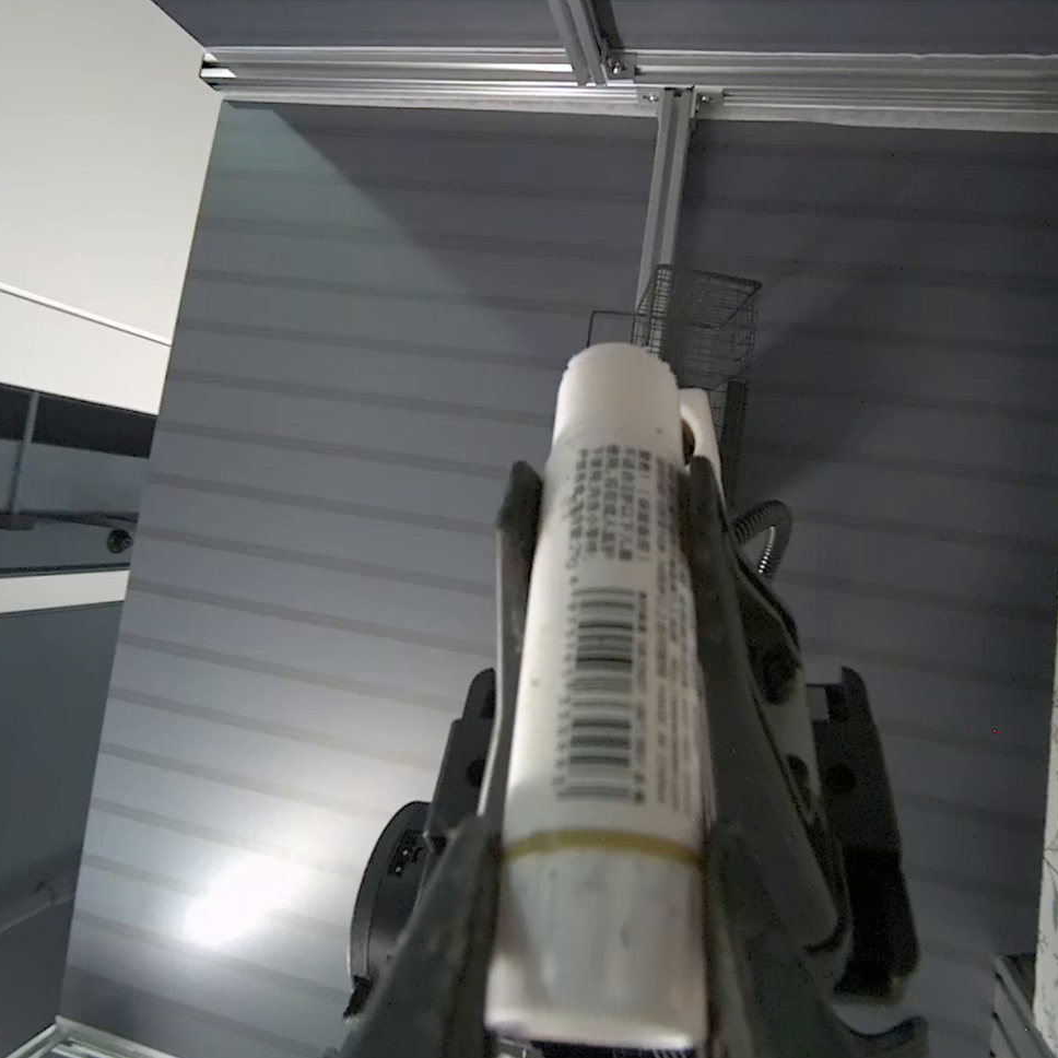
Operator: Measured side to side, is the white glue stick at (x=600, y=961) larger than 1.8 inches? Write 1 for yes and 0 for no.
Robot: 0
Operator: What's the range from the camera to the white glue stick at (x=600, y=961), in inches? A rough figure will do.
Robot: Around 3 inches.
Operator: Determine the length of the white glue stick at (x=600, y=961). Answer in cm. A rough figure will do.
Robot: Best guess, 9 centimetres.
